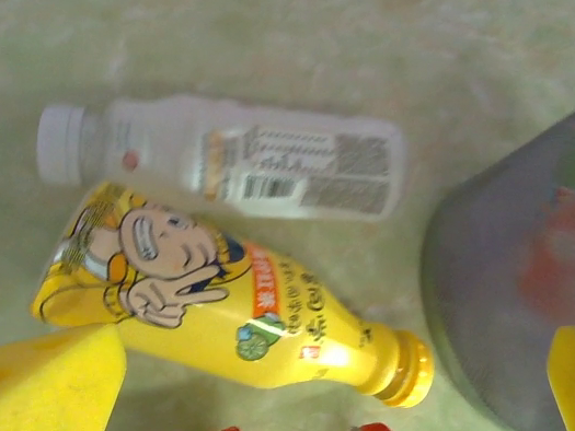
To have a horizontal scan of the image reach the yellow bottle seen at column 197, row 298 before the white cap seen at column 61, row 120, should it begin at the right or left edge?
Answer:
right
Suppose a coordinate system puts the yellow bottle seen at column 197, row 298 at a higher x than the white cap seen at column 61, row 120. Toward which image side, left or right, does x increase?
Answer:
right
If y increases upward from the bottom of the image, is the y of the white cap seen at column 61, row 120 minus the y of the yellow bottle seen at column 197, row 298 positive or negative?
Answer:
positive
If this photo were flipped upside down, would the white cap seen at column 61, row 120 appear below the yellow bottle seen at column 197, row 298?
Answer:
yes
